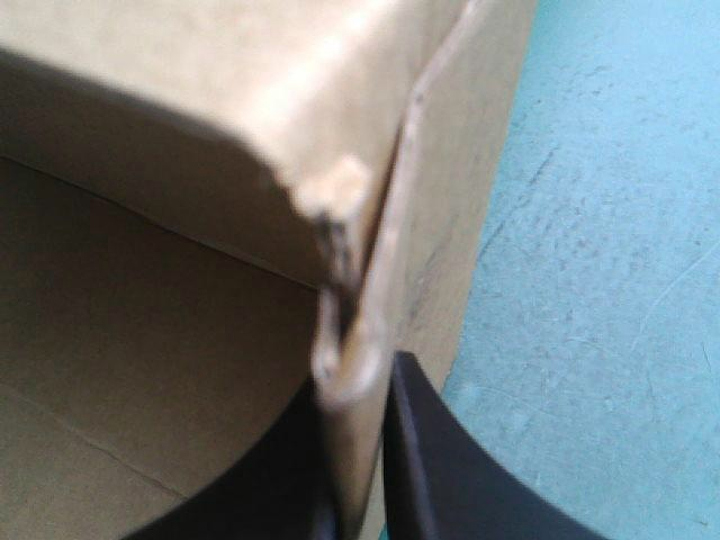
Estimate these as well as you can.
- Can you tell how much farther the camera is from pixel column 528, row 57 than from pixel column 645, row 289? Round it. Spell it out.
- three inches
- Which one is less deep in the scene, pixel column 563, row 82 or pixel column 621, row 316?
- pixel column 621, row 316
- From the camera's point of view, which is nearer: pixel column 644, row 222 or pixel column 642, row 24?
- pixel column 644, row 222
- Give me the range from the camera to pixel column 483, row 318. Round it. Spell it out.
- ten inches
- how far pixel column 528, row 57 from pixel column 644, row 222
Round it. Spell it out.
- five inches
